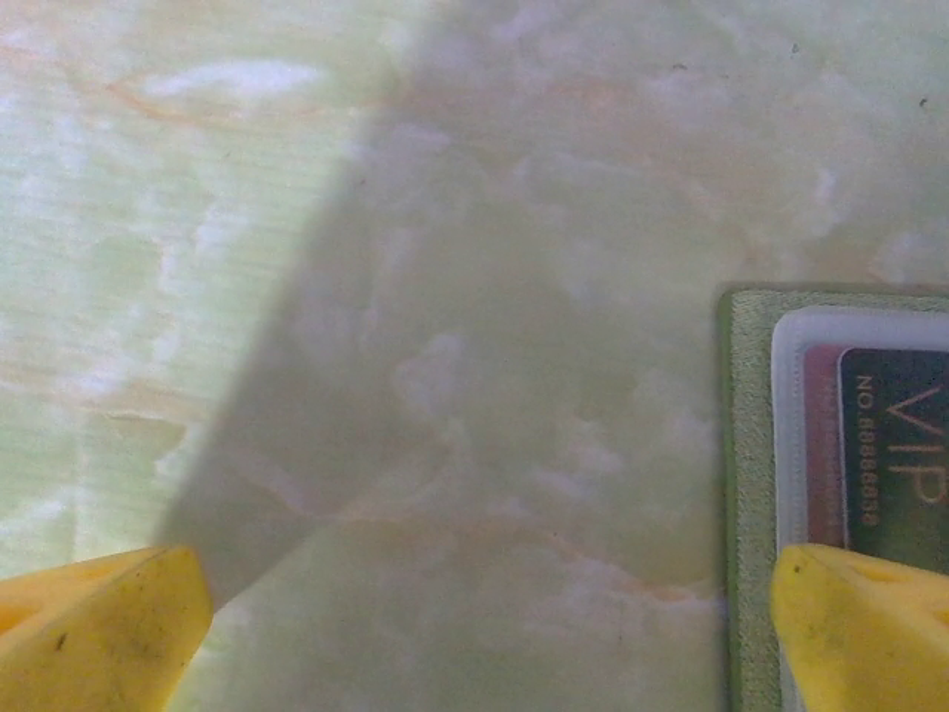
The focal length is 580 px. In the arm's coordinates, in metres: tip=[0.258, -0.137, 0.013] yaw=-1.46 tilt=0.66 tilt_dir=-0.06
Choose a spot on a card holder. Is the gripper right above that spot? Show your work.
Card holder: pixel (746, 445)
Where the gripper would land: (478, 534)
Offset right in the image: about 0.049 m
Offset up in the image: about 0.015 m
Image right, in the arm's axes = (cos(yaw), sin(yaw)) = (cos(-1.46), sin(-1.46)) = (0.111, -0.994)
Image up, in the arm's axes = (-sin(yaw), cos(yaw)) = (0.994, 0.111)
Move = offset right * image right + offset up * image up = 0.049 * (0.111, -0.994) + 0.015 * (0.994, 0.111) = (0.020, -0.047) m
Goal = tip + move = (0.258, -0.137) + (0.020, -0.047) = (0.278, -0.184) m
Length of the move = sqrt(0.020^2 + (-0.047)^2) = 0.051 m
Lined up (within 0.02 m)? 0.051 >= 0.02, so no
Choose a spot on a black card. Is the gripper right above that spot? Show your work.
Black card: pixel (897, 445)
Where the gripper would land: (478, 534)
Offset right in the image: about 0.074 m
Offset up in the image: about 0.015 m
Image right, in the arm's axes = (cos(yaw), sin(yaw)) = (cos(-1.46), sin(-1.46)) = (0.111, -0.994)
Image up, in the arm's axes = (-sin(yaw), cos(yaw)) = (0.994, 0.111)
Move = offset right * image right + offset up * image up = 0.074 * (0.111, -0.994) + 0.015 * (0.994, 0.111) = (0.023, -0.072) m
Goal = tip + move = (0.258, -0.137) + (0.023, -0.072) = (0.281, -0.209) m
Length of the move = sqrt(0.023^2 + (-0.072)^2) = 0.076 m
Lined up (within 0.02 m)? 0.076 >= 0.02, so no
